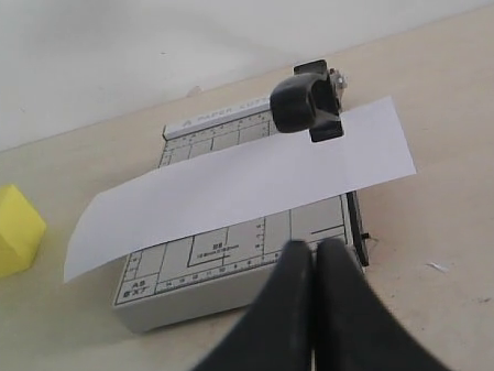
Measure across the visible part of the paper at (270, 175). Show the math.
Real size ~ 29.8 cm
Opposite edges: (72, 237), (403, 134)
Apparent size = sqrt((403 - 72)**2 + (237 - 134)**2) = 347 px
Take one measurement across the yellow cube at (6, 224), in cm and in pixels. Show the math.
Real size ~ 8.3 cm
Opposite edges: (6, 186), (6, 275)
Apparent size = 275 - 186 = 89 px
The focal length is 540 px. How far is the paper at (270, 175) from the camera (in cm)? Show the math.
Depth = focal length * real size / apparent size = 540 * 29.8 / 347 = 46.4 cm
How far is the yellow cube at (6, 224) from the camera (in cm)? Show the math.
Depth = focal length * real size / apparent size = 540 * 8.3 / 89 = 50.4 cm
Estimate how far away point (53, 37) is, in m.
0.660
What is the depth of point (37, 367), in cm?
41.2
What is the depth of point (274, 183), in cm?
43.8
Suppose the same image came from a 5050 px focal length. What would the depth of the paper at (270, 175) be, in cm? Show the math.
Depth = focal length * real size / apparent size = 5050 * 29.8 / 347 = 433.7 cm
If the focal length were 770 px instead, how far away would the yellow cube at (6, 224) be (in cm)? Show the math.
Depth = focal length * real size / apparent size = 770 * 8.3 / 89 = 71.8 cm
